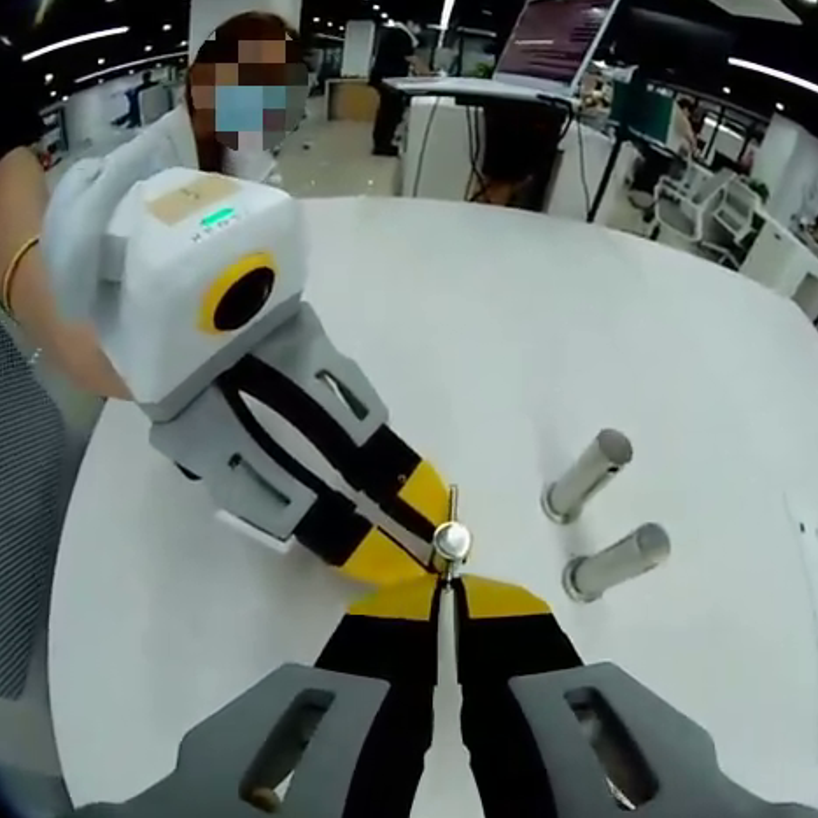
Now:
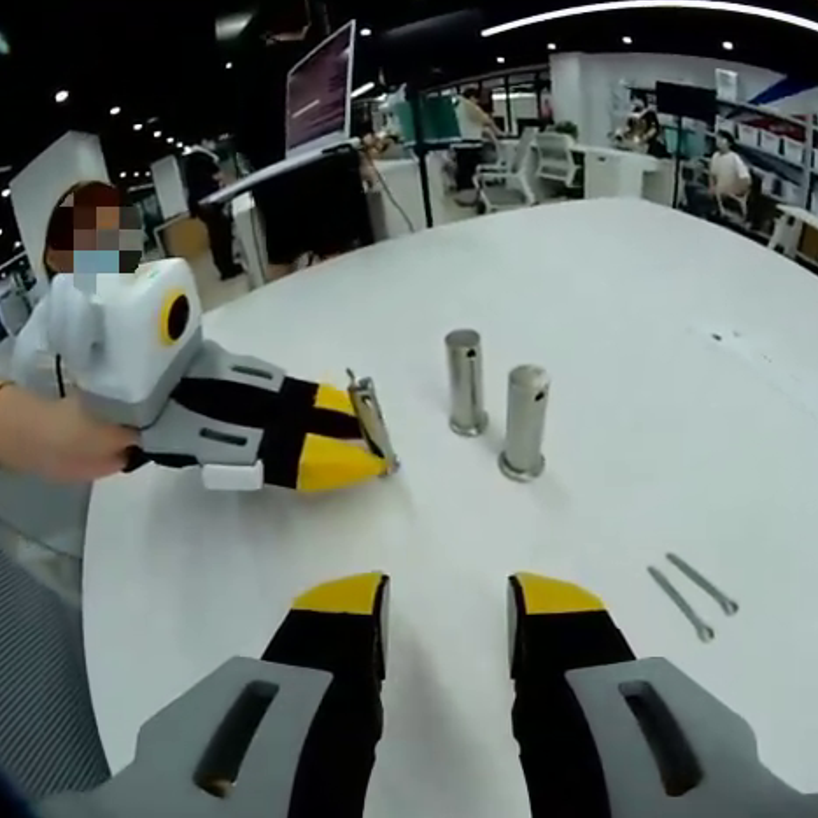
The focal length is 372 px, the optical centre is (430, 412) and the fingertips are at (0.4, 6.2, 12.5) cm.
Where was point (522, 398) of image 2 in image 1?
[630, 555]
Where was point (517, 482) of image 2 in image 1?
[570, 598]
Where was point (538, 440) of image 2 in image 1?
[612, 585]
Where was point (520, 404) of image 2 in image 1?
[625, 557]
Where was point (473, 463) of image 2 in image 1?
[544, 553]
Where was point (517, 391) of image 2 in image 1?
[631, 545]
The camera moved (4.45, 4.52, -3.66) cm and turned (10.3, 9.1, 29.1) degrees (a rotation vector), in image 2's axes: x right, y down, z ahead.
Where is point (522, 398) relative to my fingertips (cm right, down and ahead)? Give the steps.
Match in image 1: (630, 555)
Lens distortion: large, but it mostly cancels out here
Corrected for the turn = (630, 555) rotated by (-10.3, -9.1, -29.1) degrees = (629, 517)
Disparity in y = 517 − 398 = 119 px
Pixels from centre = 517 − 412 = 105 px
Depth = (focal length × move down − pixels from centre × move ahead) / disparity = (372 × 4.52 − 105 × (-3.66)) / 119 = (1681.44 − (-384.3)) / 119 = 2065.74 / 119 = 17.4 cm
Right of the camera = (x − centre x) × depth / focal length = (522 − 430) × 17.4 / 372 = 4.3 cm
Down from the camera = (y − centre y) × depth / focal length = (398 − 412) × 17.4 / 372 = -0.7 cm
From the fingertips = (right, down, depth) − fingertips = (4.3, -0.7, 17.4) − (0.4, 6.2, 12.5) = (3.9, -6.9, 4.9) cm
Between the fingers? no
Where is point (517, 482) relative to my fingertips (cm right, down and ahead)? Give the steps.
Match in image 1: (570, 598)
Lens distortion: too large to triangulate
Depth by eye ≈ 20.1 cm
Right of the camera ≈ 4.9 cm
Down from the camera ≈ 3.9 cm
From the fingertips = (right, down, depth) − fingertips = (4.9, 3.9, 20.1) − (0.4, 6.2, 12.5) = (4.5, -2.3, 7.6) cm
Between the fingers? no
